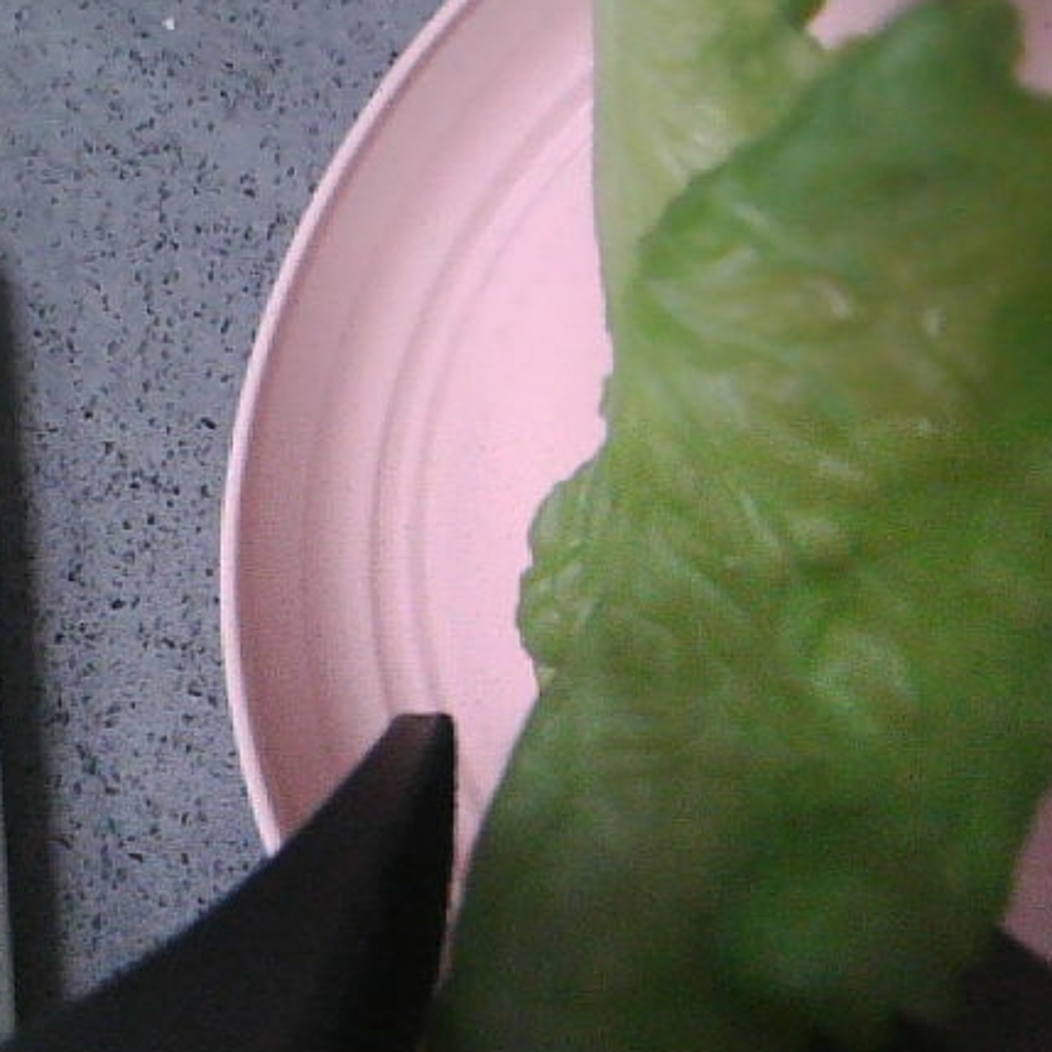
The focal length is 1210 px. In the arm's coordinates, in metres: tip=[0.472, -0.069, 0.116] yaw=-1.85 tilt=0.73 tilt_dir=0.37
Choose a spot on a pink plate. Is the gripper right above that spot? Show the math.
Pink plate: pixel (427, 366)
Where the gripper would land: (593, 807)
Error right in the image ≈ -0.056 m
Error up in the image ≈ 0.066 m
Image right, in the arm's axes = (cos(yaw), sin(yaw)) = (cos(-1.85), sin(-1.85)) = (-0.276, -0.961)
Image up, in the arm's axes = (-sin(yaw), cos(yaw)) = (0.961, -0.276)
Move = error right × image right + error up × image up = -0.056 × (-0.276, -0.961) + 0.066 × (0.961, -0.276) = (0.079, 0.036) m
Goal = tip + move = (0.472, -0.069) + (0.079, 0.036) = (0.551, -0.033) m
Length of the move = √(0.079² + 0.036²) = 0.087 m
Lined up (within 0.02 m)? 0.087 ≥ 0.02, so no
